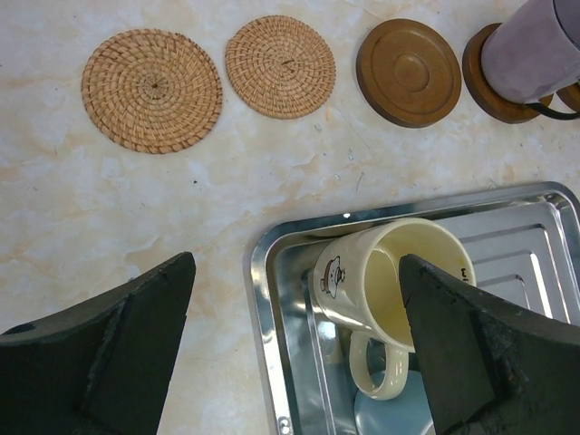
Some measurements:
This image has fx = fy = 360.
Relative to my gripper, is the metal tray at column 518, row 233 on the left or the right? Tell me briefly.
The answer is right.
Relative to my gripper, is the woven coaster at column 151, row 86 on the left or the right? Tell me briefly.
The answer is left.
Relative to my gripper, is the dark wooden coaster at column 510, row 112 on the left or the right? Tell me briefly.
The answer is right.
How far forward along the approach axis does the dark wooden coaster at column 510, row 112 sit relative to the gripper's fingertips? Tell me briefly.
That'd be 23.6 cm.
Please estimate how far the woven coaster at column 151, row 86 lies ahead of the gripper tips along its pointing axis. Tell me briefly.
That'd be 18.1 cm.
Please report the distance between the lens and the metal tray. Tell me briefly.
Maybe 35.2 cm.
